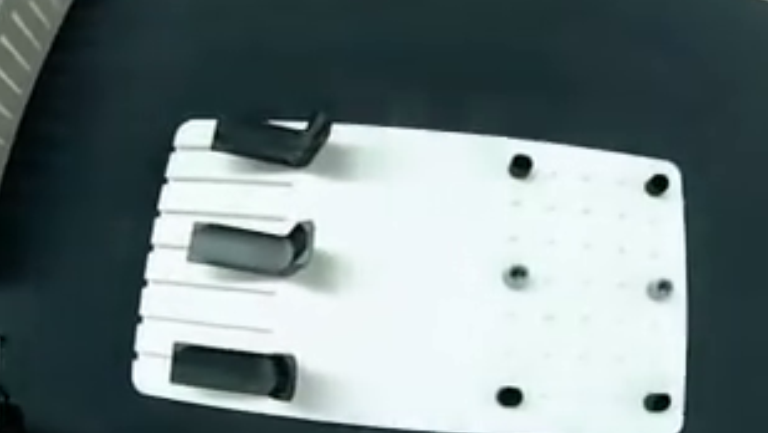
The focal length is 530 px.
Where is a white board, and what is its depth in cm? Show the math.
Pixel: (403, 324)
Endpoints: (404, 430), (431, 132)
Size in the image = sqrt((431 - 404)^2 + (430 - 132)^2) = 299 px
Actual size: about 15.8 cm
Depth = focal length * actual size / size in the image = 530 * 15.8 / 299 = 28.0 cm
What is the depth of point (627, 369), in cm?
26.1
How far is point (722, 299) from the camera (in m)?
0.28
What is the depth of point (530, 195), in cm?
27.5
